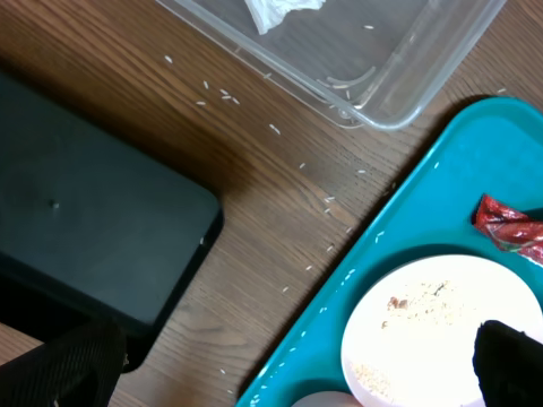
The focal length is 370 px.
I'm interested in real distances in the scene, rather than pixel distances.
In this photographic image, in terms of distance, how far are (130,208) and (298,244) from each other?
14.8 cm

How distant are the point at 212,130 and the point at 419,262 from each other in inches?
8.20

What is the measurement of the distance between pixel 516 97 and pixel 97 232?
14.68 inches

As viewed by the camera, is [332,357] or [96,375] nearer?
[96,375]

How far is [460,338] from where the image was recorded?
13.04 inches

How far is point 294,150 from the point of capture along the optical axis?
1.010ft

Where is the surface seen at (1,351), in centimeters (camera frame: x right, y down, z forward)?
(-25.8, 14.2, 37.2)

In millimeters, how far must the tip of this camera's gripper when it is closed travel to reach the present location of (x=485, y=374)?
48

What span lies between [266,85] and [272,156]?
5.7 centimetres

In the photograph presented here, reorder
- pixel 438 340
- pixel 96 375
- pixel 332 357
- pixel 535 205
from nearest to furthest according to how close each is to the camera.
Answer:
pixel 96 375 < pixel 535 205 < pixel 438 340 < pixel 332 357

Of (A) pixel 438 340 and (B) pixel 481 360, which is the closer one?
(B) pixel 481 360

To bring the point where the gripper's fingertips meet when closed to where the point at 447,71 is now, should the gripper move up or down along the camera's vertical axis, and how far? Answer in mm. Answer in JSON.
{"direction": "up", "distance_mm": 104}

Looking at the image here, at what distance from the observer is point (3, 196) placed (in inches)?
12.91

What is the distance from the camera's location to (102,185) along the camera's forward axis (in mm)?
321

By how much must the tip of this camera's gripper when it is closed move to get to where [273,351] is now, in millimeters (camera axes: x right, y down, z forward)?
(-5, 110, 264)

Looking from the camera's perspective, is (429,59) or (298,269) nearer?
(429,59)

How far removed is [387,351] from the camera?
1.118ft

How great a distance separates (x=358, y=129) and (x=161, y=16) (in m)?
0.176

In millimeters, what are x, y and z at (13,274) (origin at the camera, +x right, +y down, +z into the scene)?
(-230, 63, 346)

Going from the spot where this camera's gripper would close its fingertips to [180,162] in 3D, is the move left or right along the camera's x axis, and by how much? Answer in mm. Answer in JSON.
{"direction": "left", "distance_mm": 82}

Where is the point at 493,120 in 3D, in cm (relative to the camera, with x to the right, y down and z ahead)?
(18.3, -6.9, 28.7)

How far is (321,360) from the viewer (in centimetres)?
35.4

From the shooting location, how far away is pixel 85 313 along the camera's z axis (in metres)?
0.352

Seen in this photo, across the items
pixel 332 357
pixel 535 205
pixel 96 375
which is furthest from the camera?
pixel 332 357

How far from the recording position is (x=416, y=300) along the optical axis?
12.72 inches

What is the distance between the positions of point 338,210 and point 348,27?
0.483ft

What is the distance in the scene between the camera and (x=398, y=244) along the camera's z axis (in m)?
0.320
